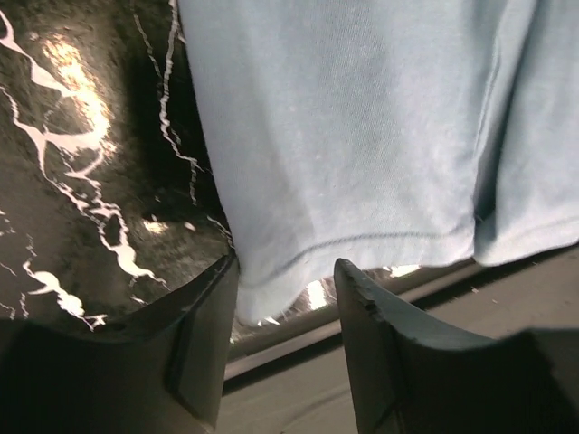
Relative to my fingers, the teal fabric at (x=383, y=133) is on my right.
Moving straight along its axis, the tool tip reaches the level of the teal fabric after 4.6 cm.
